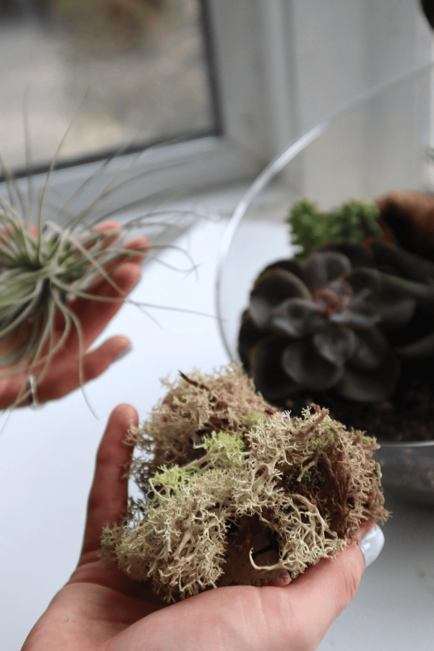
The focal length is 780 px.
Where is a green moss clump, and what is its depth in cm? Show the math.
Location: (240, 491)
Edge pixels: (103, 530), (373, 459)
Span in the image = √((373 - 103)² + (530 - 459)²) = 279 px
True span ≈ 9.6 cm
Distance = focal length · true span / span in the image = 780 · 9.6 / 279 = 26.8 cm
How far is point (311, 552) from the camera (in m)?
0.259
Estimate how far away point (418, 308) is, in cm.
38.0
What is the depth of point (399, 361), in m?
0.371
